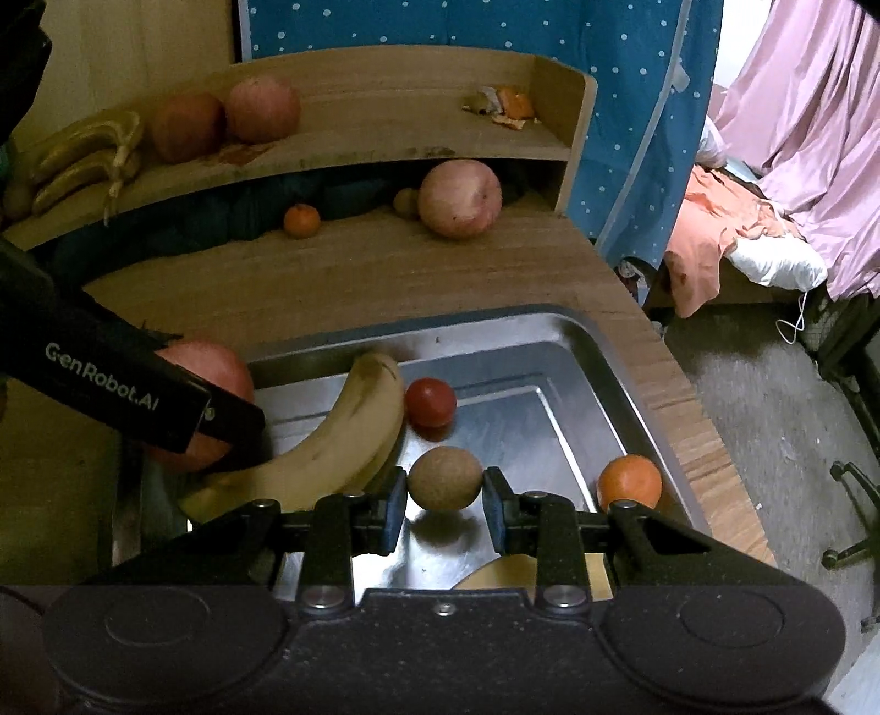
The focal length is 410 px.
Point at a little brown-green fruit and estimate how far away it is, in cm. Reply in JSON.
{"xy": [406, 201], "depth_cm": 31.3}
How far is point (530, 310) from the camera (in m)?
0.249
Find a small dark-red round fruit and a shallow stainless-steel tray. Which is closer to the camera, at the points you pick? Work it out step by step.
Small dark-red round fruit: pixel (430, 403), depth ≈ 19.9 cm
Shallow stainless-steel tray: pixel (600, 352), depth ≈ 23.3 cm
Comparison: 19.9 < 23.3
Closer: small dark-red round fruit
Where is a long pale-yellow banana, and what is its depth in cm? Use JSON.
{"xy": [352, 435], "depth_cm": 17.4}
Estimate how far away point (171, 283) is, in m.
0.268
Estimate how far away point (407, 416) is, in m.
0.214
